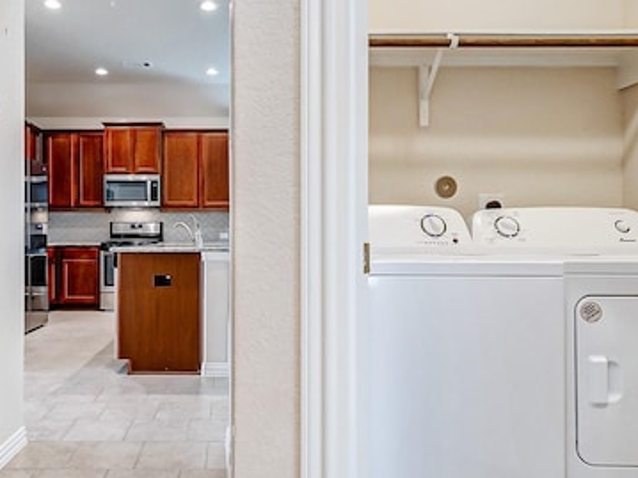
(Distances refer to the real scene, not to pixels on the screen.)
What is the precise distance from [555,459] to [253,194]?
112 cm

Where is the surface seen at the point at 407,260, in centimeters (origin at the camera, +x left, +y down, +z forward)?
(-24, 6, 156)

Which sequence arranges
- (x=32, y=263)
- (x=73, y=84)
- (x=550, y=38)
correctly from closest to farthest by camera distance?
1. (x=550, y=38)
2. (x=32, y=263)
3. (x=73, y=84)

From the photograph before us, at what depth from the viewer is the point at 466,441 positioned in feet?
5.04

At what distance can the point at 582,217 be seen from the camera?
2086mm

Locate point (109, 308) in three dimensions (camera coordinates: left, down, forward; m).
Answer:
(2.72, 0.89, 6.95)

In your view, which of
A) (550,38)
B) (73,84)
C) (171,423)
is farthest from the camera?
(73,84)

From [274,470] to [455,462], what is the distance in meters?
0.66

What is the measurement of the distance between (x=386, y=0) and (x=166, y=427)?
2224 mm

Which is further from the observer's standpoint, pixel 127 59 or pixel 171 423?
pixel 127 59

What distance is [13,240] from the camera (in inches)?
93.4

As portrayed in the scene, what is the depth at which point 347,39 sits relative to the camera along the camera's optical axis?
103cm

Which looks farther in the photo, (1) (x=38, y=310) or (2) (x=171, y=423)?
(1) (x=38, y=310)

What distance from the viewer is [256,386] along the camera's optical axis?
108cm

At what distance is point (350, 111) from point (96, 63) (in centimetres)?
604

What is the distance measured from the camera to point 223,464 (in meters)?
2.31

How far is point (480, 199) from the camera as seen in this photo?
224 cm

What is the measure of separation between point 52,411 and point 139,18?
3611 mm

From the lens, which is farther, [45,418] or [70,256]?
[70,256]

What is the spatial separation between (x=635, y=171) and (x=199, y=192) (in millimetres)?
5758

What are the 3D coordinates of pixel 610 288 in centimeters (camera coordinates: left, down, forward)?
(-81, 14, 161)

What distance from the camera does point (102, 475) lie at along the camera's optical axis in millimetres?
2173

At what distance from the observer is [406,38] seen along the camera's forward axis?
193cm
